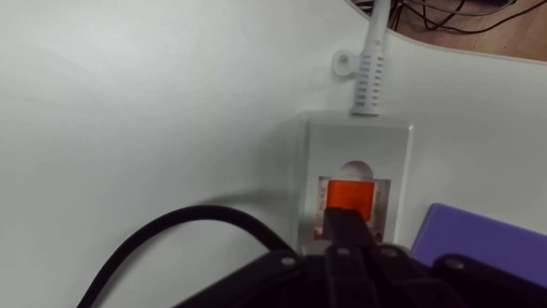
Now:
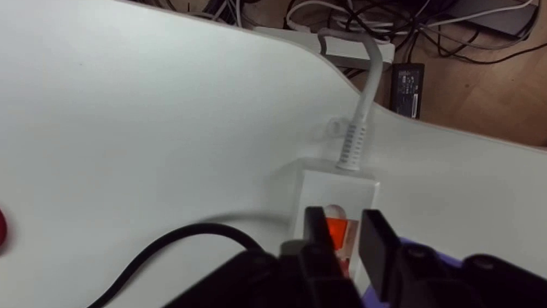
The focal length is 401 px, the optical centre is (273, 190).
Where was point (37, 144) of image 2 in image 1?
out of view
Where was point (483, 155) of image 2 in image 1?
[535, 83]
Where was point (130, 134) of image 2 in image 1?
[74, 104]
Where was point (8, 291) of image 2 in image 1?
out of view
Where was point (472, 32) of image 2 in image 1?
[457, 1]
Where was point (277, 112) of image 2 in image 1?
[264, 53]
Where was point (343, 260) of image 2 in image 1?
[374, 234]
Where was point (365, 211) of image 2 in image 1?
moved
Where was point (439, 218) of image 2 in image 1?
[485, 172]
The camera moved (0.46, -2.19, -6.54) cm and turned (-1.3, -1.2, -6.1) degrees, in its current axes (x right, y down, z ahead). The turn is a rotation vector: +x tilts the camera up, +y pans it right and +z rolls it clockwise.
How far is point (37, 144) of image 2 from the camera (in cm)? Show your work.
Same point in image 1: out of view, so can't triangulate
Depth by eye ≈ 28.2 cm
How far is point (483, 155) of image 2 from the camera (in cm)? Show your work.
Same point in image 1: (535, 83)
Lens distortion: small
With the camera's turn undone = (535, 83) rotated by (1.3, 1.2, 6.1) degrees = (559, 101)
Disparity in x = 559 - 483 = 76 px
Pixels from centre = 559 - 273 = 286 px
Depth = (focal length · move right - pixels from centre · move ahead) / disparity = (401 · 0.46 - 286 · (-6.54)) / 76 = (184.46 - (-1870.44)) / 76 = 2054.9 / 76 = 27.0 cm
